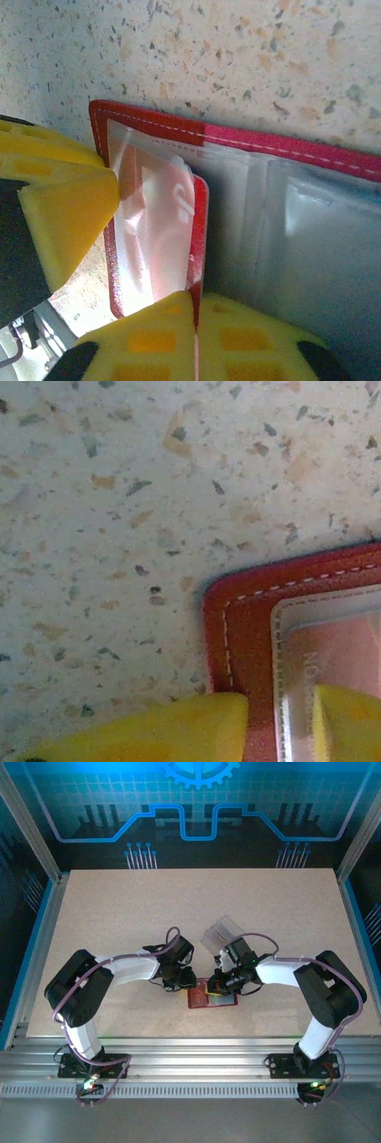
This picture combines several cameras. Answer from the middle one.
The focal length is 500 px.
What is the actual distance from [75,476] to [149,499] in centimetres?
1.1

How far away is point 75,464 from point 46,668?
3.2cm

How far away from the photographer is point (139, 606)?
0.08m

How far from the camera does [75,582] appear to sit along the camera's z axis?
77mm

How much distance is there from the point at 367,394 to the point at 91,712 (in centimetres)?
6.9

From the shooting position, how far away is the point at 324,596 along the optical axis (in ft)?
0.28

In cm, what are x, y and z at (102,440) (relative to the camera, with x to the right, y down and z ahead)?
(-1.2, -1.8, 6.9)

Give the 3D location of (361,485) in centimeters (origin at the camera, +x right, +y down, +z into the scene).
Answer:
(2.9, -1.5, 8.2)

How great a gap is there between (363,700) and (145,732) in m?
0.04

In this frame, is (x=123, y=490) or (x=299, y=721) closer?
(x=123, y=490)

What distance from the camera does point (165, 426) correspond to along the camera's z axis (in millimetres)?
70

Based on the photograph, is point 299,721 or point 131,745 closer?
point 131,745

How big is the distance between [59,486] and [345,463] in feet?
0.15

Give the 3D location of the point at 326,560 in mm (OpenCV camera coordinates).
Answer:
(23, -2, 83)

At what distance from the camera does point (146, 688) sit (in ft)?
0.29

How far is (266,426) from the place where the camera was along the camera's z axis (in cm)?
7.3

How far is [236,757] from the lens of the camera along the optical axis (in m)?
0.09

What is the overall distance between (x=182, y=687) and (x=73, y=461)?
4.3 cm

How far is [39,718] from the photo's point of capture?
8.5 cm

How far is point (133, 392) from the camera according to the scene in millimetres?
67
